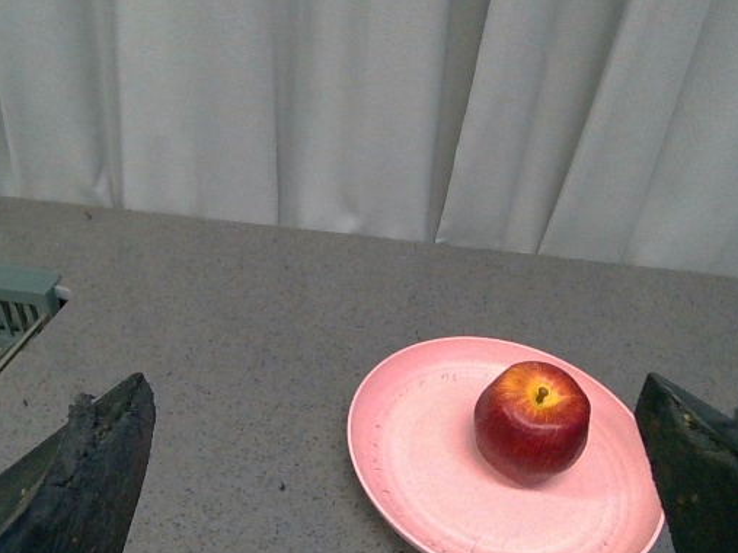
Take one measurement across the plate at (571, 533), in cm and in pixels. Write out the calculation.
True size ≈ 22.3 cm
Opposite edges: (357, 390), (655, 539)
Size in pixels = √((655 − 357)² + (539 − 390)²) = 333 px
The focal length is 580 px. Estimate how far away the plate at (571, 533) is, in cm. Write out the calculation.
Depth = focal length × true size ÷ size in pixels = 580 × 22.3 ÷ 333 = 38.8 cm
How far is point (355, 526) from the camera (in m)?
0.390
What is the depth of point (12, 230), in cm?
69.8
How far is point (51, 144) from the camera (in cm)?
72.1
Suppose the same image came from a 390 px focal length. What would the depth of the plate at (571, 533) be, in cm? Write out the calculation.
Depth = focal length × true size ÷ size in pixels = 390 × 22.3 ÷ 333 = 26.1 cm
